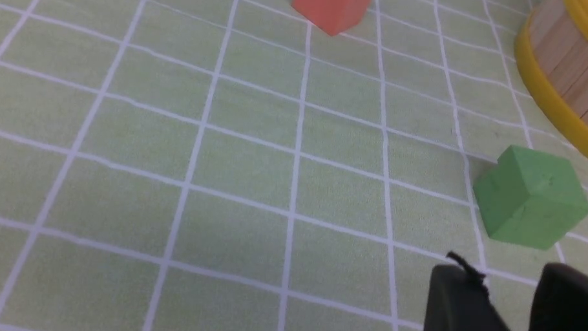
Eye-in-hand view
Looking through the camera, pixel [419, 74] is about 14.6 inches away.
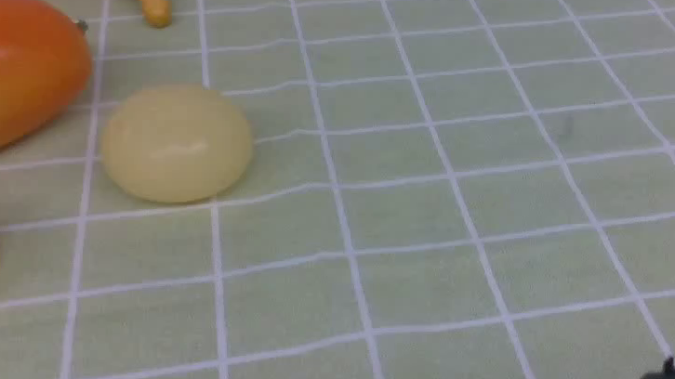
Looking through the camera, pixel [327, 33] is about 16.9 inches away.
